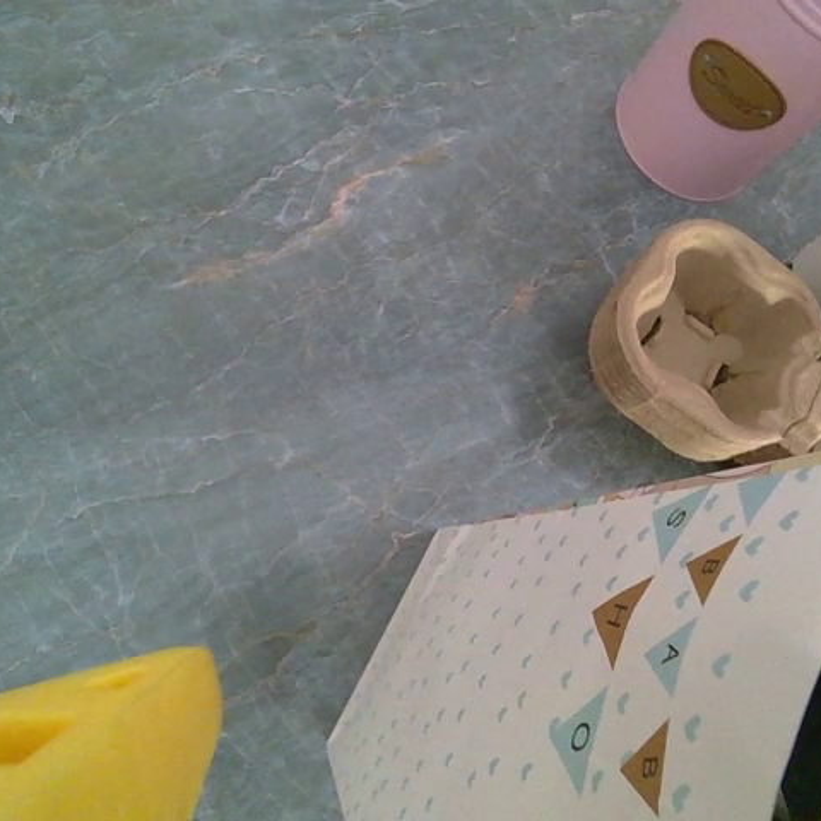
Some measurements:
<question>Left or right: where is the pink cup near 739,77 relative to the jaws?
A) right
B) left</question>
<answer>A</answer>
<question>60 cm forward along the gripper axis — would that still leave it short of the pink cup near 739,77?
A) No
B) Yes</question>
<answer>A</answer>
<question>up or down, gripper frame, gripper line to the pink cup near 739,77, how far
A) up by 8 cm
B) down by 8 cm</question>
<answer>A</answer>
